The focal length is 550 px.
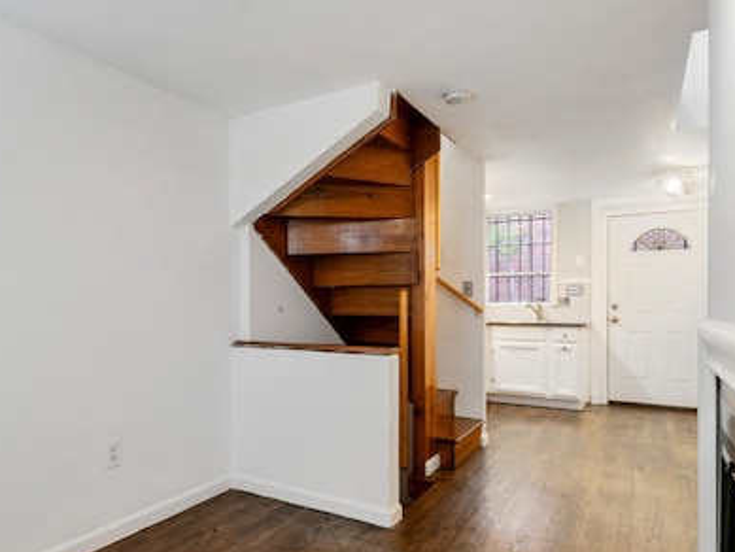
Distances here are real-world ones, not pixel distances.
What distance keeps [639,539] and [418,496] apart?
1.07 meters

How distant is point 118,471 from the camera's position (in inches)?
92.9

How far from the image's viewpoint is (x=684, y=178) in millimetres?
5140

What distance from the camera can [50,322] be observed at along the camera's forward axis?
6.83 ft

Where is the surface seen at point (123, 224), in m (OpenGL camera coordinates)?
(-1.14, 0.24, -2.45)

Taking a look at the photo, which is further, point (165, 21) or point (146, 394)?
point (146, 394)

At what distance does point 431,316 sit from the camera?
11.3 ft

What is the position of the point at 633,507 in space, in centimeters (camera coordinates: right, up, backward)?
(140, -125, -320)

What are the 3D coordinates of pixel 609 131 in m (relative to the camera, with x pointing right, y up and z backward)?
(1.49, 0.90, -3.90)

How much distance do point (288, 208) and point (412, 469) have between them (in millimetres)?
1774

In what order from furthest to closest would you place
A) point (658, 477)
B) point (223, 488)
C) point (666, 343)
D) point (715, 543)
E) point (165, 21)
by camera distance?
point (666, 343), point (658, 477), point (223, 488), point (165, 21), point (715, 543)

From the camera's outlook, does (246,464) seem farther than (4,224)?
Yes

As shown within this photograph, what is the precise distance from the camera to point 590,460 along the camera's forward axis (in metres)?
4.10

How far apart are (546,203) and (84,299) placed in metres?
5.41

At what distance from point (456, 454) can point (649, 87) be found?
2371 millimetres

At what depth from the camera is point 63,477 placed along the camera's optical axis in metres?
2.10

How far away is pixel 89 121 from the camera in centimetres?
230

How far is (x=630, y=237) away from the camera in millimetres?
6345

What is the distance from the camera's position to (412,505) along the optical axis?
307 cm

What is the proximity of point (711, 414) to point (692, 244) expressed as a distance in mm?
4918

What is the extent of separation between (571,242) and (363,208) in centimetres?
380

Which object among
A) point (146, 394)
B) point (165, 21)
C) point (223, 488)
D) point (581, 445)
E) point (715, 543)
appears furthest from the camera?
point (581, 445)

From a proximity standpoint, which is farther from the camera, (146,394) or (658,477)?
(658,477)
